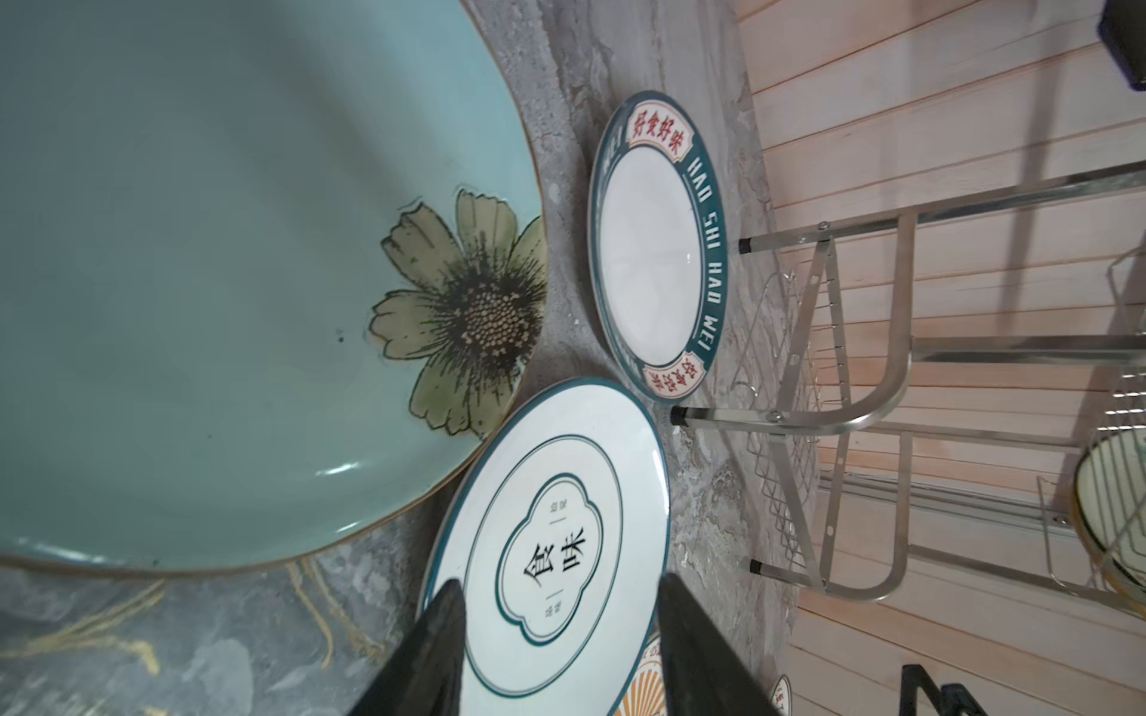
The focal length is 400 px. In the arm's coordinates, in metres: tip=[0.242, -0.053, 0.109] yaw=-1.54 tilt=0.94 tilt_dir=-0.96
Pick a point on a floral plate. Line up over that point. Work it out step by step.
Floral plate: at (272, 230)
Spot straight below the gripper: (412, 517)
Offset right in the picture: about -0.035 m
Offset up in the picture: about 0.091 m
Picture right, in the arm's axes = (cos(yaw), sin(yaw)) = (cos(-1.54), sin(-1.54)) = (0.031, -1.000)
Picture up, in the arm's axes = (-sin(yaw), cos(yaw)) = (1.000, 0.031)
Move = offset right * picture right + offset up * picture up = -0.035 * (0.031, -1.000) + 0.091 * (1.000, 0.031) = (0.090, 0.038) m
Goal = tip + move = (0.242, -0.053) + (0.090, 0.038) = (0.332, -0.015) m
Length of the move = sqrt(0.090^2 + 0.038^2) = 0.098 m
Lined up before the move (within 0.02 m)? 0.098 >= 0.02, so no
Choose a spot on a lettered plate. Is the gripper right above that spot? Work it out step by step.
Lettered plate: at (658, 242)
Spot straight below the gripper: (412, 517)
Offset right in the picture: about 0.203 m
Offset up in the picture: about 0.134 m
Picture right, in the arm's axes = (cos(yaw), sin(yaw)) = (cos(-1.54), sin(-1.54)) = (0.031, -1.000)
Picture up, in the arm's axes = (-sin(yaw), cos(yaw)) = (1.000, 0.031)
Move = offset right * picture right + offset up * picture up = 0.203 * (0.031, -1.000) + 0.134 * (1.000, 0.031) = (0.140, -0.199) m
Goal = tip + move = (0.242, -0.053) + (0.140, -0.199) = (0.382, -0.252) m
Length of the move = sqrt(0.140^2 + (-0.199)^2) = 0.243 m
Lined up (within 0.02 m)? 0.243 >= 0.02, so no
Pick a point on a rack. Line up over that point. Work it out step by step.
Rack: at (785, 421)
Spot straight below the gripper: (412, 517)
Offset right in the picture: about 0.242 m
Offset up in the picture: about 0.011 m
Picture right, in the arm's axes = (cos(yaw), sin(yaw)) = (cos(-1.54), sin(-1.54)) = (0.031, -1.000)
Picture up, in the arm's axes = (-sin(yaw), cos(yaw)) = (1.000, 0.031)
Move = offset right * picture right + offset up * picture up = 0.242 * (0.031, -1.000) + 0.011 * (1.000, 0.031) = (0.019, -0.242) m
Goal = tip + move = (0.242, -0.053) + (0.019, -0.242) = (0.261, -0.295) m
Length of the move = sqrt(0.019^2 + (-0.242)^2) = 0.243 m
Lined up before the move (within 0.02 m)? 0.243 >= 0.02, so no
